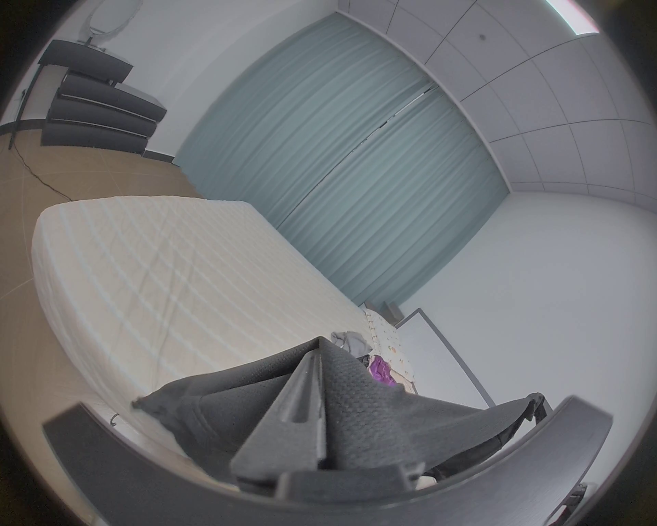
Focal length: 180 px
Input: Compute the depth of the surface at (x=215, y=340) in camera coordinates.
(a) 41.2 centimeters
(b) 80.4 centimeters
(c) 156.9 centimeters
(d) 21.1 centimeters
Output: a
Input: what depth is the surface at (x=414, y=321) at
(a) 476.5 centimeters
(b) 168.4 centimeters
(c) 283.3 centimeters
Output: b
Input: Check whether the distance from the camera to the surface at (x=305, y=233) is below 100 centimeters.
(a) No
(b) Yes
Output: a
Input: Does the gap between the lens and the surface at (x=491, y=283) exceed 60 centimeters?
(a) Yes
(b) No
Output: a
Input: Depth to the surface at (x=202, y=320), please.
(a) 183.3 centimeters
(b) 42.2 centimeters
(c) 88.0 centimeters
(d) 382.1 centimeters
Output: b
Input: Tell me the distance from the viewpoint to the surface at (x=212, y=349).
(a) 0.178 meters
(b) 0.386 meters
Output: b
